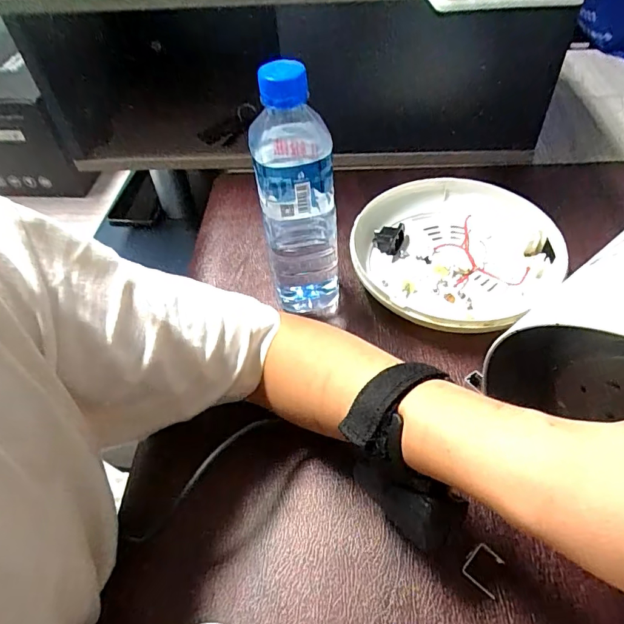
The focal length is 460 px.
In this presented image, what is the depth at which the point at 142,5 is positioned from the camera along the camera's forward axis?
0.47 meters

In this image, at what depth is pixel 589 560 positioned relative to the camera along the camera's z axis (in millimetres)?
174

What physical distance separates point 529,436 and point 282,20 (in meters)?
0.49

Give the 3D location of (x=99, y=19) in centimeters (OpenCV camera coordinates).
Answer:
(-22.3, -30.6, 49.5)

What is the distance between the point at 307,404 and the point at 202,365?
70 millimetres

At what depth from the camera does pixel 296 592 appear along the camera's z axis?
0.30 metres

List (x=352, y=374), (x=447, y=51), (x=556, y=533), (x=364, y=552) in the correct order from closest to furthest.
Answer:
1. (x=556, y=533)
2. (x=352, y=374)
3. (x=364, y=552)
4. (x=447, y=51)

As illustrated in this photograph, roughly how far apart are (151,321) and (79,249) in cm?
5.3

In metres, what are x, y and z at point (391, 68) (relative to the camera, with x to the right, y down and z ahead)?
(0.098, -0.299, 0.568)

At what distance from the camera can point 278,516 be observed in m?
0.33

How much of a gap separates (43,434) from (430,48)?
49.3 cm

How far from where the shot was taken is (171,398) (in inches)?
11.81

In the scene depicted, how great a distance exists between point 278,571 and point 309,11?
0.52 m

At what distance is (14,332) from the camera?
217 mm

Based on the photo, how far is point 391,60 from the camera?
1.828 feet

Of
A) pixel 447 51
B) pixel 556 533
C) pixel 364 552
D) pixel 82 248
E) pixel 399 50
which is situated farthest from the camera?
pixel 399 50

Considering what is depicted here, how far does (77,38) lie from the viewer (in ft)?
1.68

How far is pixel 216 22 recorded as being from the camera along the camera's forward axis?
19.88 inches

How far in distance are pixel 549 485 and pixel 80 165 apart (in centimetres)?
65.2

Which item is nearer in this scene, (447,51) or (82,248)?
(82,248)

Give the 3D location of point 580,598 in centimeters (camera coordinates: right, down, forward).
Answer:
(17.2, 18.3, 28.7)

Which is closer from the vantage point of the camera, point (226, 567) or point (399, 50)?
point (226, 567)

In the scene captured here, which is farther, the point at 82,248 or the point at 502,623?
the point at 502,623
